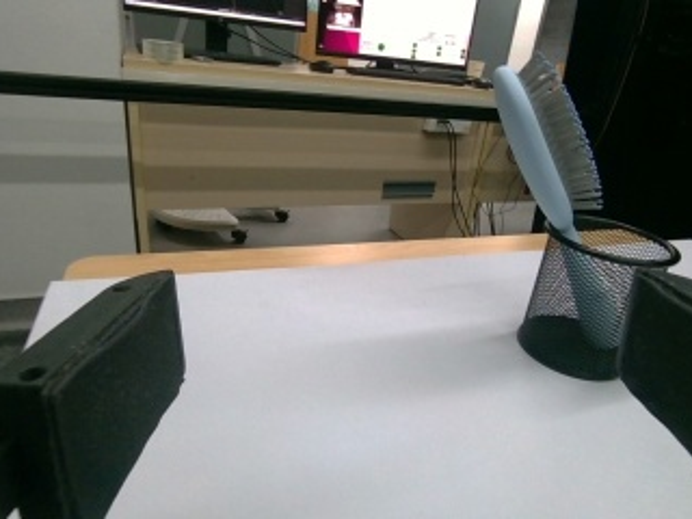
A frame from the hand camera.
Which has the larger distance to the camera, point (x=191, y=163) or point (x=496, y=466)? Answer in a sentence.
Point (x=191, y=163) sits farther back.
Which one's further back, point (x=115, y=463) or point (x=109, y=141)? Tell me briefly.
Point (x=109, y=141).
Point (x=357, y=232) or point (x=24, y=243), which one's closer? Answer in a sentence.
It's point (x=24, y=243).
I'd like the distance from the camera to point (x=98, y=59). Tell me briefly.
1.17 m from the camera.
